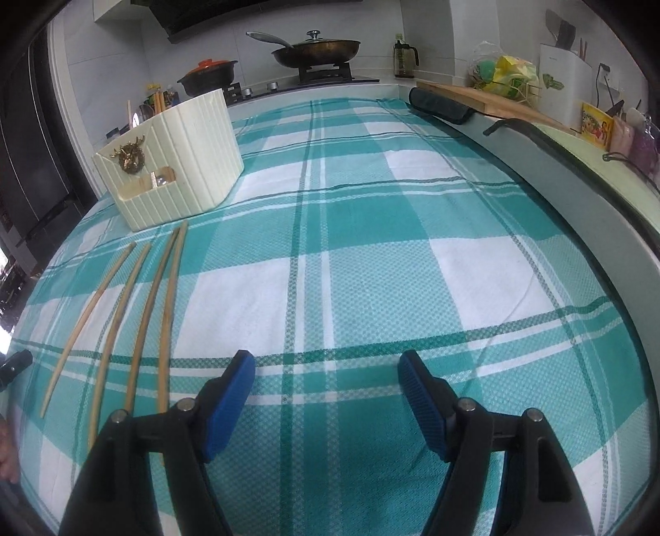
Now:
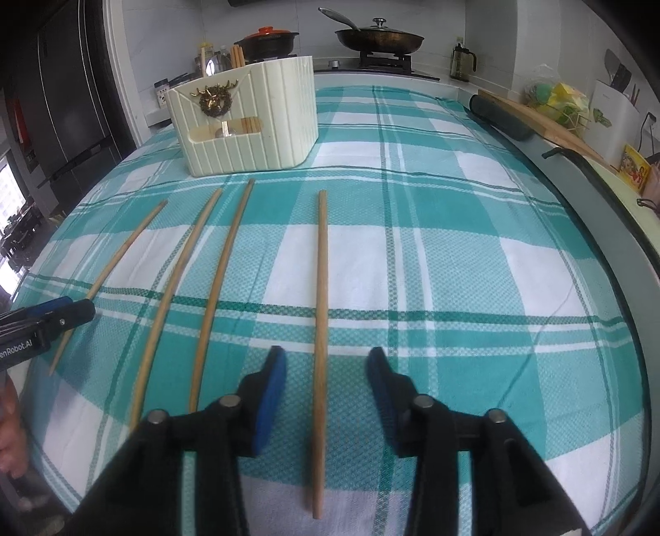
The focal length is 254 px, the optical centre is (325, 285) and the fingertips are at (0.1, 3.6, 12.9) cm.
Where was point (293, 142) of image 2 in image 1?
[208, 182]
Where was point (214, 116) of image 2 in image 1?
[133, 173]
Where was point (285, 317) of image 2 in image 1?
[190, 369]
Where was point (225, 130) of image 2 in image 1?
[155, 180]
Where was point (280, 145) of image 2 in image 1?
[195, 189]
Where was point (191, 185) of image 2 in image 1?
[130, 241]
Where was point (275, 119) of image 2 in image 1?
[184, 165]
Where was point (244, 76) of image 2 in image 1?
[149, 129]
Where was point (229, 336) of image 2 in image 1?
[148, 391]
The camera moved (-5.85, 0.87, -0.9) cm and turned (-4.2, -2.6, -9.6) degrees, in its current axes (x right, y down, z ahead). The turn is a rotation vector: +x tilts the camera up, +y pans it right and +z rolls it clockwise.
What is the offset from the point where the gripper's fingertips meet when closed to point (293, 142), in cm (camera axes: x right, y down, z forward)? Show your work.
Same point in image 1: (208, 182)
Lens distortion: too large to triangulate
Depth by eye ≈ 23.6 cm
Right of the camera ≈ -3.3 cm
Down from the camera ≈ -15.1 cm
Offset = (right, down, depth) − fingertips = (-3.3, -15.1, 23.6) − (0.1, 3.6, 12.9) = (-3.4, -18.7, 10.7) cm
Between the fingers? no
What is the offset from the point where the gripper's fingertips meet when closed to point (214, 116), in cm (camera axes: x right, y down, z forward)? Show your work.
Same point in image 1: (133, 173)
Lens distortion: too large to triangulate
Depth by eye ≈ 20.2 cm
Right of the camera ≈ -11.6 cm
Down from the camera ≈ -17.5 cm
Offset = (right, down, depth) − fingertips = (-11.6, -17.5, 20.2) − (0.1, 3.6, 12.9) = (-11.7, -21.1, 7.3) cm
Between the fingers? no
